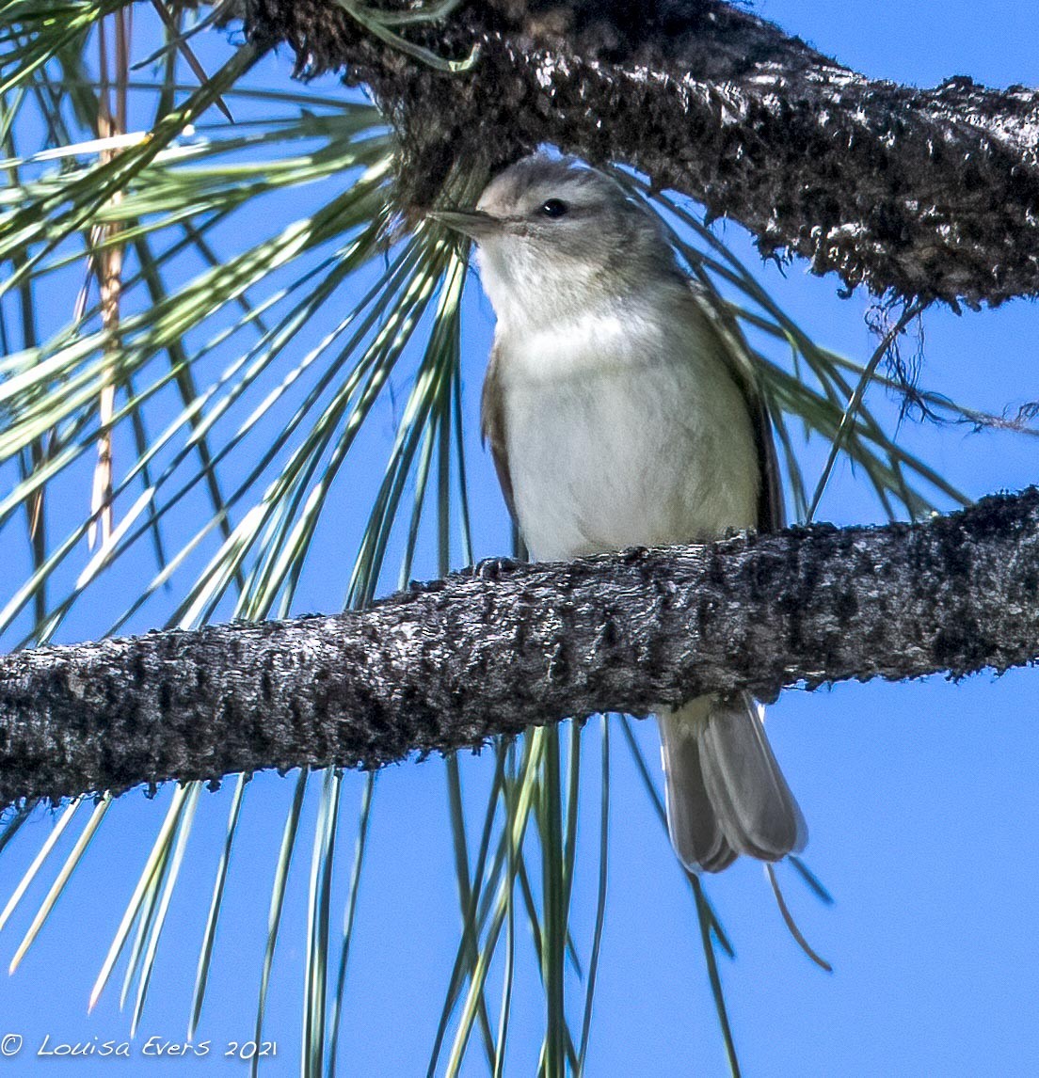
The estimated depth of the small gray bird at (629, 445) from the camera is 32.1 centimetres.
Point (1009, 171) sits 22.2 centimetres from the camera.
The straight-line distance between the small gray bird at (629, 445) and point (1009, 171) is 10.8 centimetres.
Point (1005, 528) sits 22.1 centimetres from the camera.
